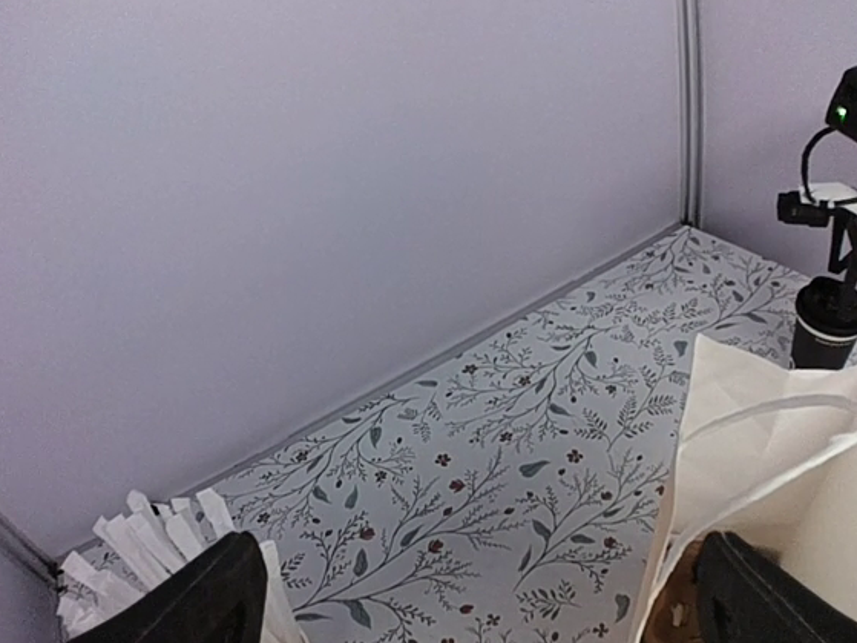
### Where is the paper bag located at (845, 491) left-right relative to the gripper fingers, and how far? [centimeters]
For the paper bag located at (845, 491): 21.1 centimeters right.

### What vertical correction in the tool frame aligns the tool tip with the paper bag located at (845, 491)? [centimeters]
The gripper's vertical error to the paper bag located at (845, 491), expressed in its own frame, is 11.2 centimeters down.

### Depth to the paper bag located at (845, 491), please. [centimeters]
Its depth is about 23.7 centimeters.

